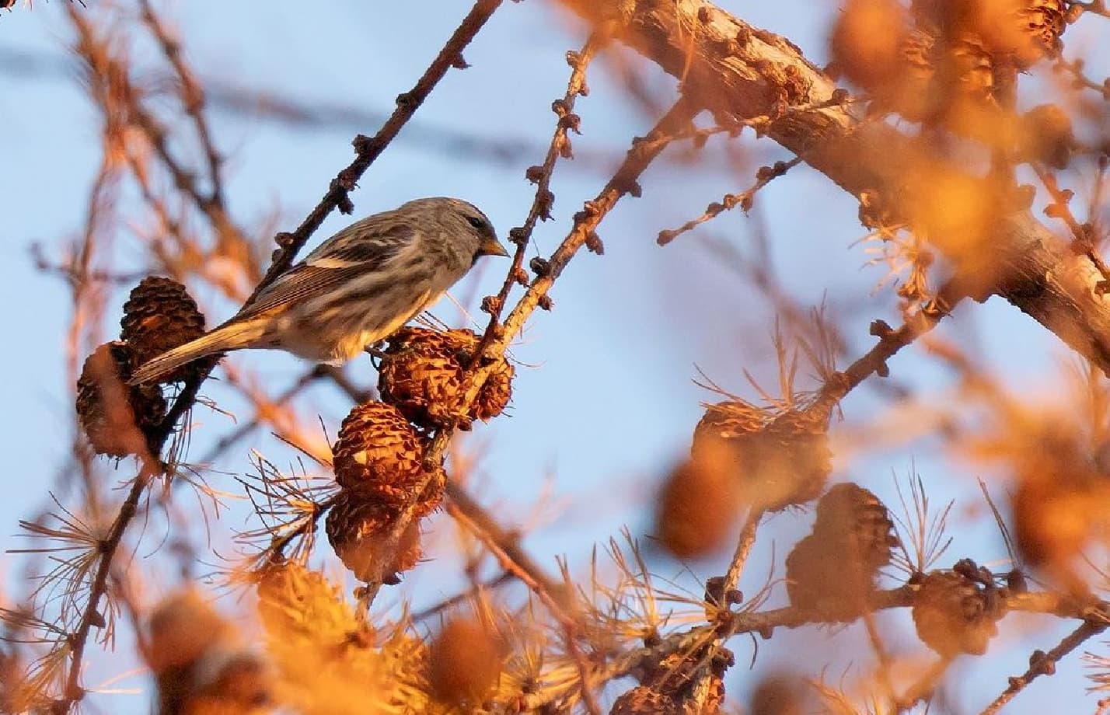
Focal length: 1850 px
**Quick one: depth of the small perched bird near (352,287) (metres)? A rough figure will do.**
Approximately 0.55 metres.

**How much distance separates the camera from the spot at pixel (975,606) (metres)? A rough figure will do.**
Approximately 0.30 metres.

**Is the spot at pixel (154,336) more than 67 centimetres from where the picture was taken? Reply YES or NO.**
NO.

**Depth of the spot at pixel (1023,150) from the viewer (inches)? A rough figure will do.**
Approximately 10 inches.

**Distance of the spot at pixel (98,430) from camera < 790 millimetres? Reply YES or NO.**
YES.

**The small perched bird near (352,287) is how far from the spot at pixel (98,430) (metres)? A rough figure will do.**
Approximately 0.20 metres.

